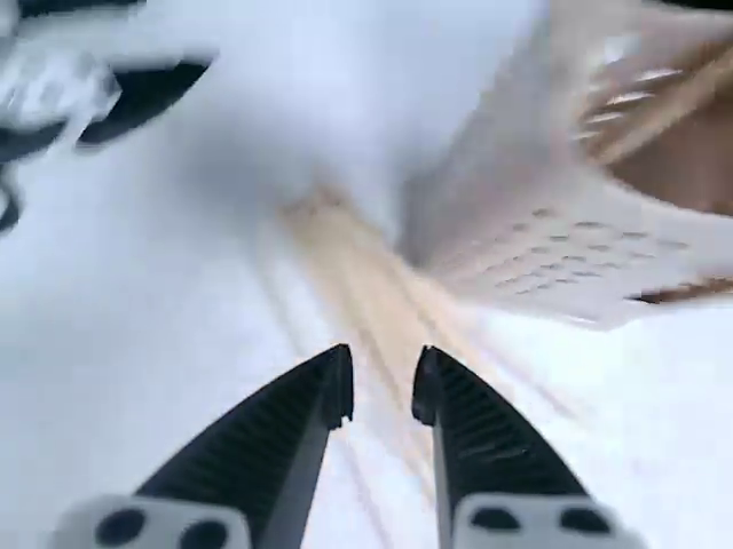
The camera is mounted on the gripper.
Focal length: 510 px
how far away is the point at <113, 394> from the camera in this shot
Tell me briefly.
=> The point at <113, 394> is at a depth of 24.1 cm.
What is the depth value of the point at <611, 448>? Use a full sentence.
=> From the viewpoint of this photo, the point at <611, 448> is 29.1 cm away.
Depth to the chopsticks seen at <367, 280>, please. Use a full sentence.
=> The z-distance from the camera to the chopsticks seen at <367, 280> is 28.1 cm.
Pick the farther one: the point at <573, 486> or the point at <592, 486>. Use a full sentence.
=> Comparing the point at <592, 486> and the point at <573, 486>, the more distant object is the point at <592, 486>.
How much is the distance from the point at <301, 176> to the chopsticks seen at <367, 280>? Use a full sentence.
=> From the point at <301, 176> to the chopsticks seen at <367, 280> it is 6.9 cm.
I need to know: is the point at <301, 176> over 13 cm from the camera? Return a boolean.
=> true
How far is the point at <399, 173> to the point at <113, 394>? Use a full sentence.
=> The 3D distance between the point at <399, 173> and the point at <113, 394> comes to 18.8 cm.
Find the depth of the point at <399, 173>. Use a full sentence.
=> The estimated depth of the point at <399, 173> from the camera is 30.3 cm.
